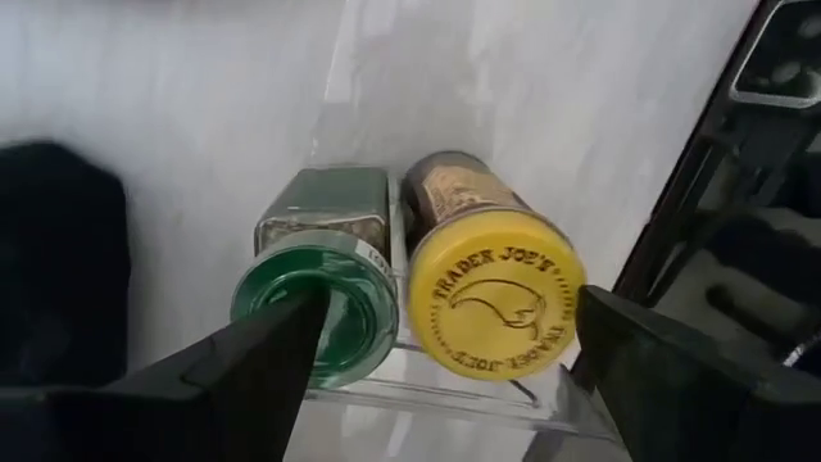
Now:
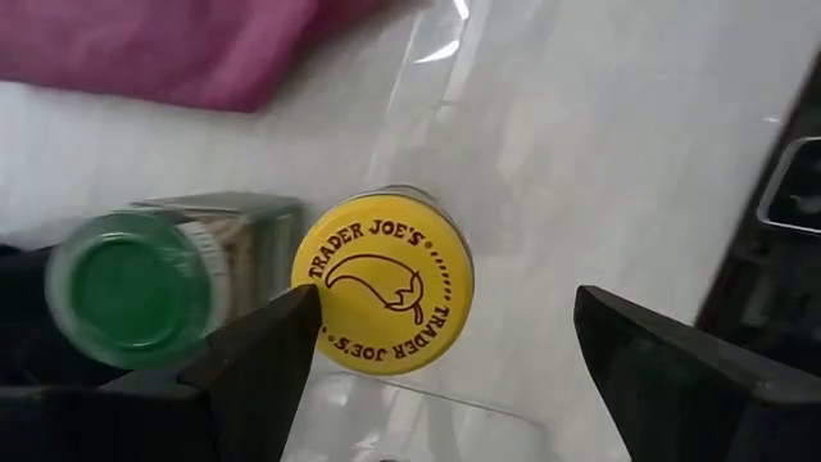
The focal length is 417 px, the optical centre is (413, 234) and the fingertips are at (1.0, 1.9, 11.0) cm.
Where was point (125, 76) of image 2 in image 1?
out of view
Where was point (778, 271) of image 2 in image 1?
[741, 146]
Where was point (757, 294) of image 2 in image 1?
[719, 173]
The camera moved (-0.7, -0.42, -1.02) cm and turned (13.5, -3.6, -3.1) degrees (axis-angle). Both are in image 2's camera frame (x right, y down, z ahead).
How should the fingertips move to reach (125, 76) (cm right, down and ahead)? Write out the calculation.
Same point in image 1: out of view, so can't triangulate
Estimated depth ~ 17.5 cm
Right of the camera ~ -12.3 cm
Down from the camera ~ -6.7 cm
From the fingertips = (right, down, depth) - fingertips = (-12.3, -6.7, 17.5) - (1.0, 1.9, 11.0) = (-13.3, -8.6, 6.5) cm
Between the fingers? no
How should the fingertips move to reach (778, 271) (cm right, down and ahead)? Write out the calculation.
Same point in image 1: (741, 146)
Lens distortion: small
Corrected for the turn = (741, 146) rotated by (-13.5, 3.6, 3.1) degrees = (781, 263)
Shift in y = 263 - 271 = -8 px, too small to triangulate
Estimated depth ~ 19.2 cm
Right of the camera ~ 17.0 cm
Down from the camera ~ 1.7 cm
From the fingertips = (right, down, depth) - fingertips = (17.0, 1.7, 19.2) - (1.0, 1.9, 11.0) = (16.0, -0.2, 8.2) cm
Between the fingers? no
